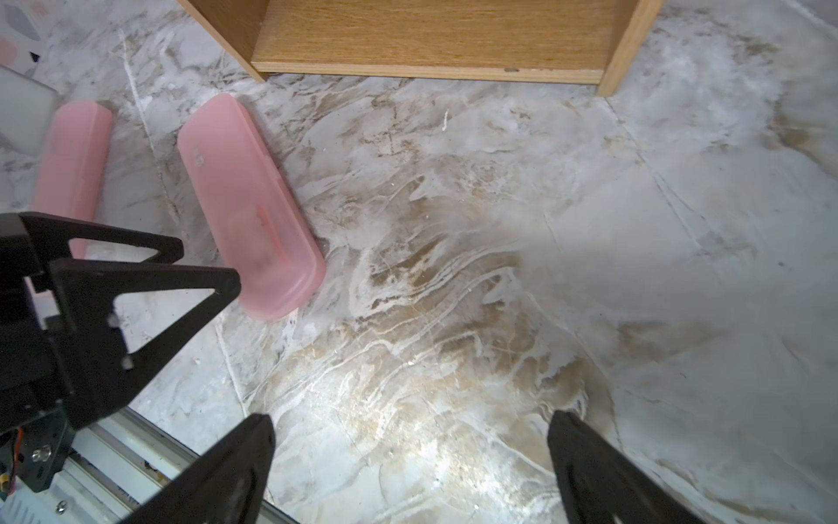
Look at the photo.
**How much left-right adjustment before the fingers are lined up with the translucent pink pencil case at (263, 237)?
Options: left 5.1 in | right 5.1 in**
left 5.1 in

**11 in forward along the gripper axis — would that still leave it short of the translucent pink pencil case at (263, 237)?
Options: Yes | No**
No

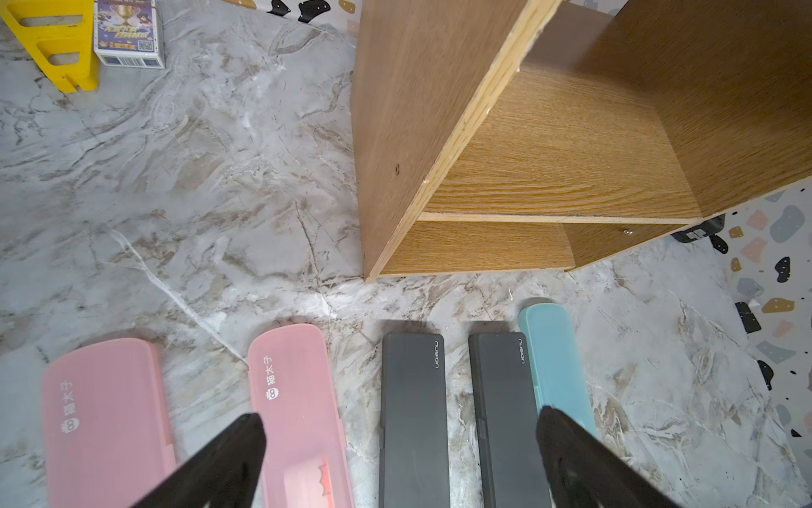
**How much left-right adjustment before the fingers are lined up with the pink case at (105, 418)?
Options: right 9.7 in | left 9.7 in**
left 9.7 in

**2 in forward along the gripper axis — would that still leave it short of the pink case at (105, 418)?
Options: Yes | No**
Yes

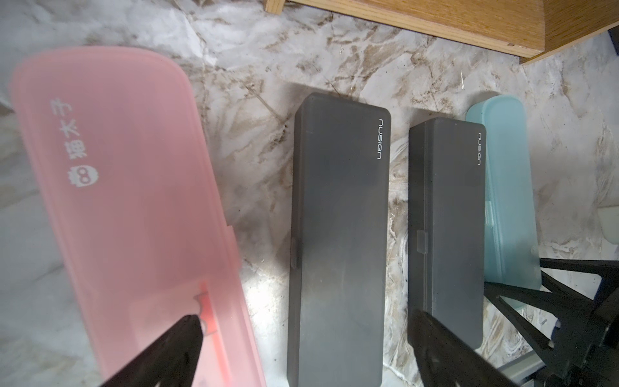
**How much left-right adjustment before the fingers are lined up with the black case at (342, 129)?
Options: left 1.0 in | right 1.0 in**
right 1.0 in

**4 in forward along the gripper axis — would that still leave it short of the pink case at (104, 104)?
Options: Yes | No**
No

